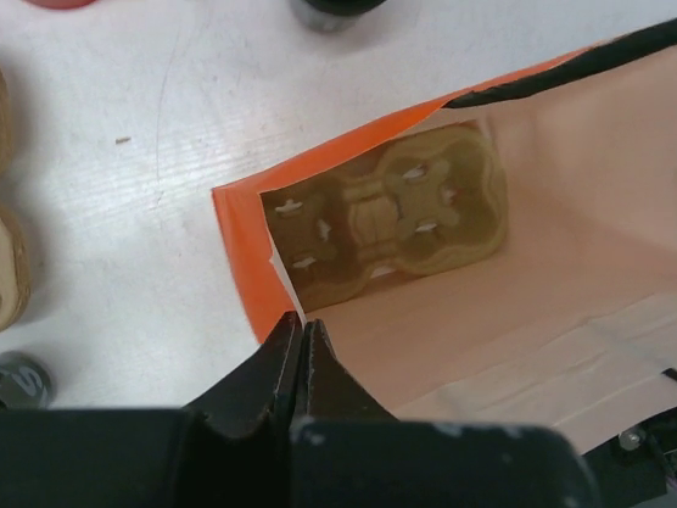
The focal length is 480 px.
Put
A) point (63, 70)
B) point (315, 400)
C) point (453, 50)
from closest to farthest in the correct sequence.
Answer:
point (315, 400) → point (63, 70) → point (453, 50)

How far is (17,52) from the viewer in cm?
36.7

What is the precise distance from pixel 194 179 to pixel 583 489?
0.402 metres

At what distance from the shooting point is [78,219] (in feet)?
1.277

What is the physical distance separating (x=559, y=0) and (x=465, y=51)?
0.096m

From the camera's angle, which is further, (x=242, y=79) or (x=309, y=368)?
(x=242, y=79)

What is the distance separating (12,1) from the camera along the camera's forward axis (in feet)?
1.188

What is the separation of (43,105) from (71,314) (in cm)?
17.3

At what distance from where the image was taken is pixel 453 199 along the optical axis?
1.240 ft

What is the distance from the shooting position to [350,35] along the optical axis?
16.01 inches

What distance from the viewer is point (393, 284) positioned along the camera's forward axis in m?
0.384

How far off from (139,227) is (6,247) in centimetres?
9.9

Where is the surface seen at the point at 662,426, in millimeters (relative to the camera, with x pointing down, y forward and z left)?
(182, 506, -342)

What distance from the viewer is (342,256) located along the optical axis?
37.8 cm

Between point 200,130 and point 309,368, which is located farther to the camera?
point 200,130

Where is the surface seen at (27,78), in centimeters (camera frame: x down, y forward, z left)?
(-13.9, 37.0, 24.6)

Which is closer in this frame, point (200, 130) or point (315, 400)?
point (315, 400)

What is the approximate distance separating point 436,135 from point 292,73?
0.132 meters

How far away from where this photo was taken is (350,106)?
1.358 feet

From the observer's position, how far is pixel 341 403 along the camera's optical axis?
80 mm

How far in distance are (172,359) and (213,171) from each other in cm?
17.0

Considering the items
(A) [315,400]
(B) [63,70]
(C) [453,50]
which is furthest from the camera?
(C) [453,50]

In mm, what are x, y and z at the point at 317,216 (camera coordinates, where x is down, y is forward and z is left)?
(-29, 371, 17)
